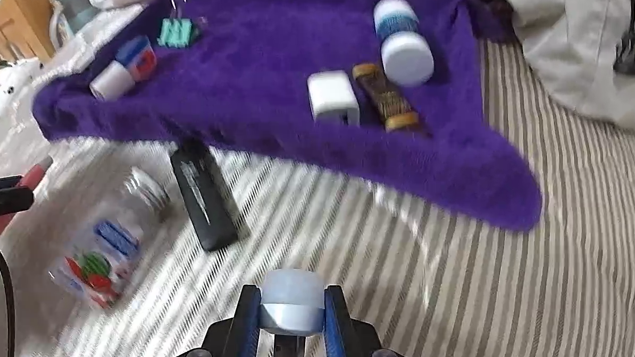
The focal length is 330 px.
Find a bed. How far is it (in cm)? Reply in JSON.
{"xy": [525, 302], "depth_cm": 13.5}
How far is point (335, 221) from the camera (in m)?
0.174
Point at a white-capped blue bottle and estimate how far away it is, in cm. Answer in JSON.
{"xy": [402, 42], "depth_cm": 18.7}
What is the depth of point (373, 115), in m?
0.199
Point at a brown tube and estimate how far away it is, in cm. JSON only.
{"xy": [386, 98], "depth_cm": 19.4}
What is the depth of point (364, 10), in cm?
26.3
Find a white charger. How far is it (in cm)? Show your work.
Pixel: (332, 96)
Opposite edges: (309, 102), (356, 96)
Apparent span = √((356 − 309)² + (102 − 96)²) = 47 px
True span ≈ 2.7 cm
Depth = focal length × true span / apparent span = 330 × 2.7 / 47 = 19.0 cm
